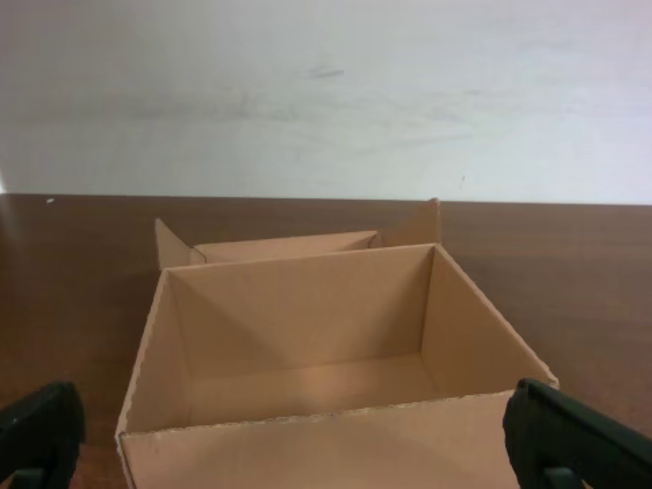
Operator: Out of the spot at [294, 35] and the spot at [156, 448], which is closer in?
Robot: The spot at [156, 448].
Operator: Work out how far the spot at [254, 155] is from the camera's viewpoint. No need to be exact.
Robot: 0.63 m.
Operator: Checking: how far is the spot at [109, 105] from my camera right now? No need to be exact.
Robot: 0.61 m.
